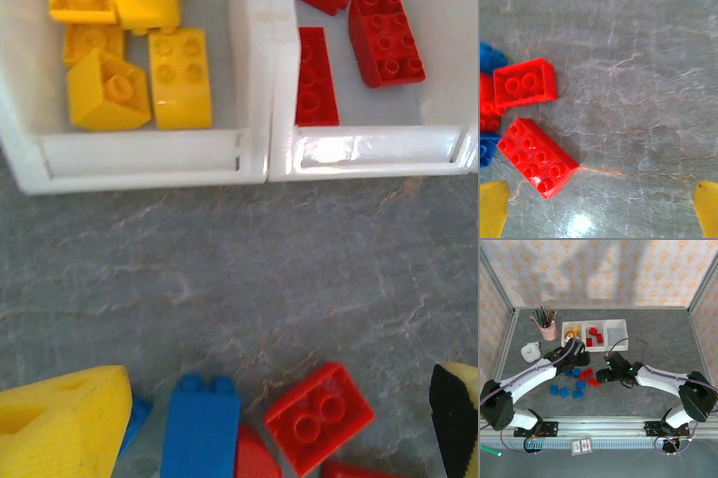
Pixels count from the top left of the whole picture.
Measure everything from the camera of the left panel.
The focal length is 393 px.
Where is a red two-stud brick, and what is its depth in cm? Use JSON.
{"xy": [316, 416], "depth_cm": 19.2}
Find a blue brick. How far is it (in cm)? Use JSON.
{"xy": [199, 428], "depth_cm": 17.5}
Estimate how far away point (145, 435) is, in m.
0.20
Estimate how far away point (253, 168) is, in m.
0.20
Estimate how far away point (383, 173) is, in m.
0.21
